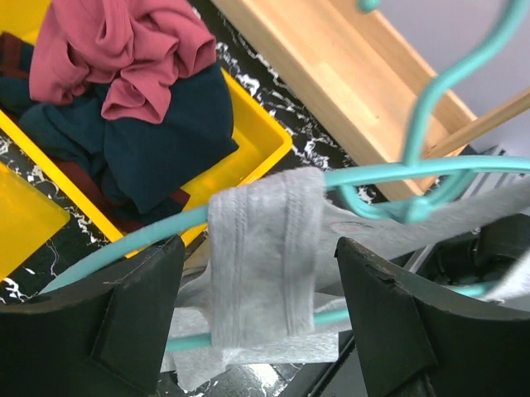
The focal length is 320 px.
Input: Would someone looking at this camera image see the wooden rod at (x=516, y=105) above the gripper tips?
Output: yes
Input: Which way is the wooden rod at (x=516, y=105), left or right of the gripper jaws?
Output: right
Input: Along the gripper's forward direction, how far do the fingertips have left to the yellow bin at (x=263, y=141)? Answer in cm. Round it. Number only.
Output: 27
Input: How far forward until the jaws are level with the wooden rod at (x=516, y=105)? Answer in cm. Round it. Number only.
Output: 27
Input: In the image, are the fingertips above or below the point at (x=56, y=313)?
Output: above
